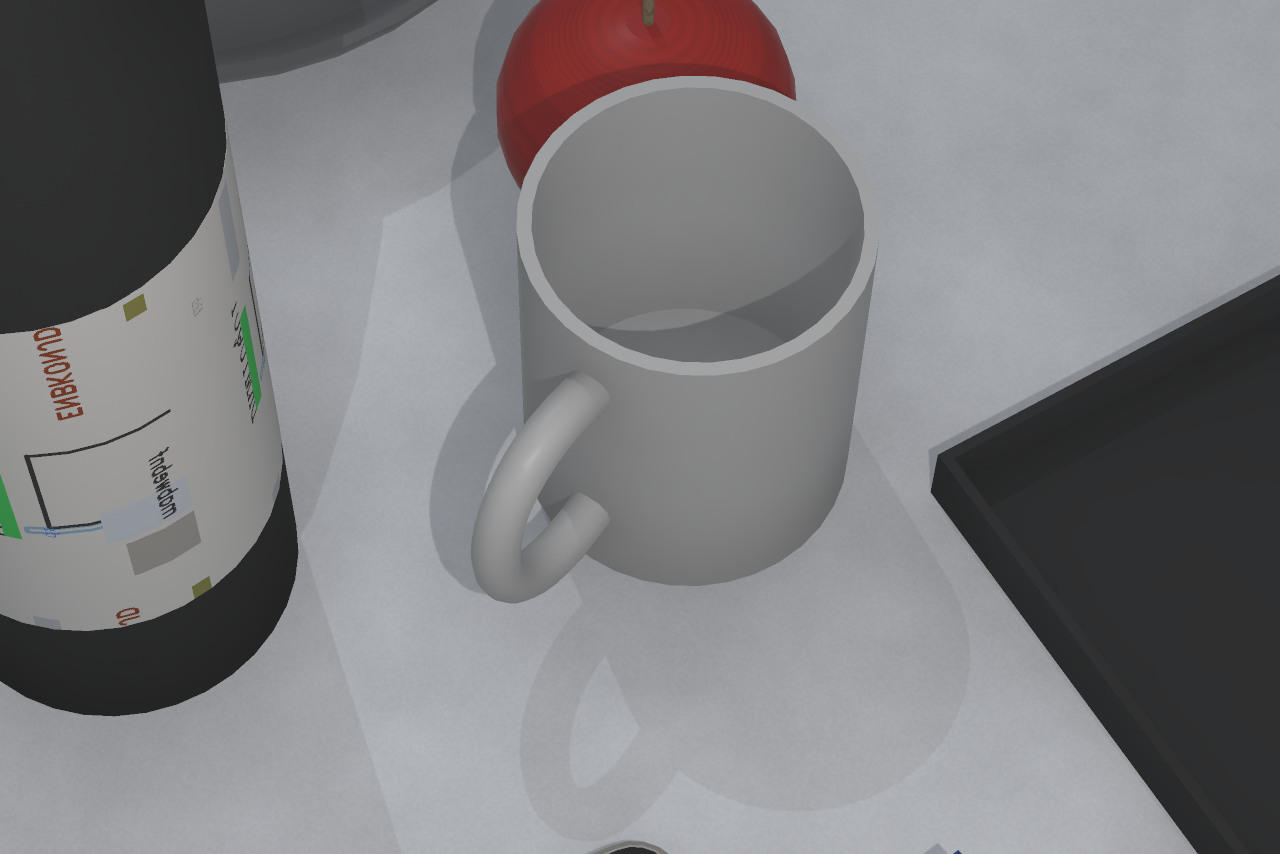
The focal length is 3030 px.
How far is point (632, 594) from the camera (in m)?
0.655
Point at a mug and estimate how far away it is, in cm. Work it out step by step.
Pixel: (682, 275)
Opposite edges: (649, 581), (718, 77)
Size in the image = √((718 − 649)² + (581 − 77)²) = 509 px
Actual size ≈ 11.2 cm
Depth = focal length × actual size / size in the image = 3030 × 11.2 / 509 = 66.7 cm
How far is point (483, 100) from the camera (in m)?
0.722
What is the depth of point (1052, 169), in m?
0.714
